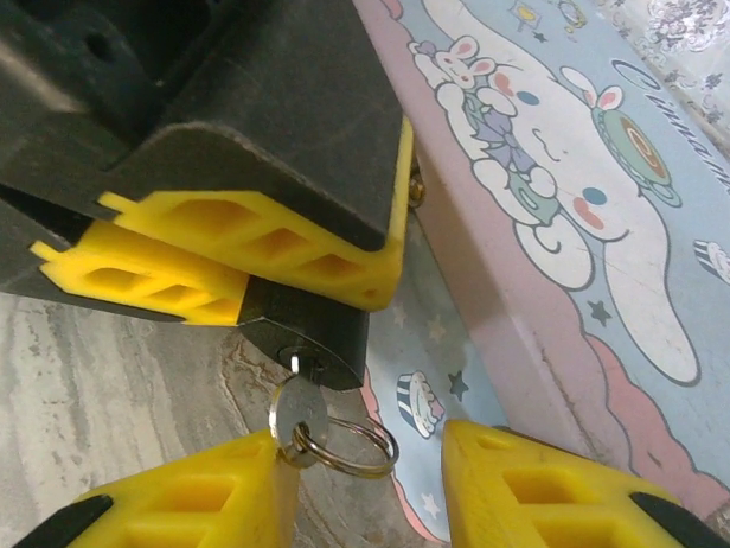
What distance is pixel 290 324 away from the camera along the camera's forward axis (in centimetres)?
8.6

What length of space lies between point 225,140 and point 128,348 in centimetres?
9.9

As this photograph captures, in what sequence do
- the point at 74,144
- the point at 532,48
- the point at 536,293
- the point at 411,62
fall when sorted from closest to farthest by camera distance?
the point at 74,144, the point at 536,293, the point at 411,62, the point at 532,48

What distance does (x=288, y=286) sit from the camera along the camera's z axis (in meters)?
0.088

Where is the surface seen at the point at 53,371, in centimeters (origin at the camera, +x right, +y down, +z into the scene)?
(-7.8, 2.5, 11.6)

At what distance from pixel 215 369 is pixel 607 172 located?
0.120m

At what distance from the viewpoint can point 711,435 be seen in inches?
3.42

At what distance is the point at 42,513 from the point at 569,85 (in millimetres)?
176

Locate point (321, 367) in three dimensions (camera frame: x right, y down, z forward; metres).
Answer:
(-0.009, 0.019, 0.095)

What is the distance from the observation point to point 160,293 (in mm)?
88

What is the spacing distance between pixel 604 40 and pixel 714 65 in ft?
1.125

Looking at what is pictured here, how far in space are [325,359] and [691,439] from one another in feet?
0.230

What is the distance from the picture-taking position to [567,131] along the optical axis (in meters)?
0.124

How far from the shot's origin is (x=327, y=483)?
5.01 inches

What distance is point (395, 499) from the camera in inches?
5.20

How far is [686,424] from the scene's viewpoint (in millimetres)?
86

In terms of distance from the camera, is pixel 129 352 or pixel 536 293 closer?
pixel 536 293

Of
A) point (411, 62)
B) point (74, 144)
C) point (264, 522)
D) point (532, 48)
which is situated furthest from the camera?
point (532, 48)

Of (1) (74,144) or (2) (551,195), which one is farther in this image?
(2) (551,195)

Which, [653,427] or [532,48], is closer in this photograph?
[653,427]

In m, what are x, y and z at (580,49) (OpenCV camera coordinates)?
(0.073, -0.076, 0.155)

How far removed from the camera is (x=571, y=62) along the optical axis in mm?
147

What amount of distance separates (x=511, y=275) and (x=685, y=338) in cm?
4.4
